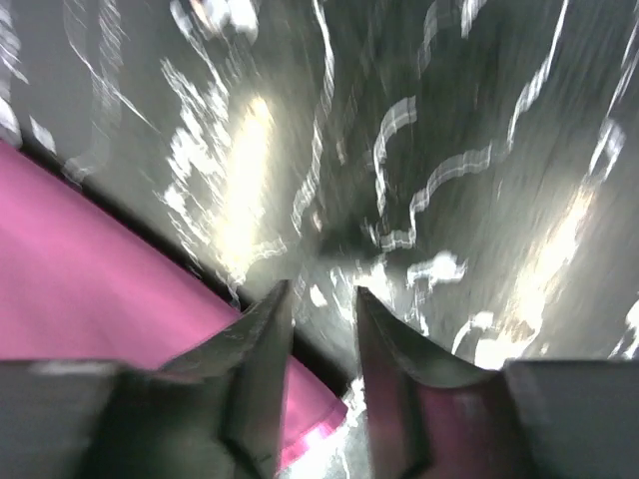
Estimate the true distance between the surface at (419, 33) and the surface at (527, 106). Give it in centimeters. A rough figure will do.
approx. 5cm
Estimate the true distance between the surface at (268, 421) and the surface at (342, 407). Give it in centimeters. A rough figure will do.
approx. 10cm
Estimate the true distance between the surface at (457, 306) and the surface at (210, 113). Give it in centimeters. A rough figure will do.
approx. 13cm
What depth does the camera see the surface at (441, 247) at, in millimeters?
approx. 158mm
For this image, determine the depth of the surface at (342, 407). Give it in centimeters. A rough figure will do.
approx. 18cm
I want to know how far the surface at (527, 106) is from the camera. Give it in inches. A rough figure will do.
approx. 5in
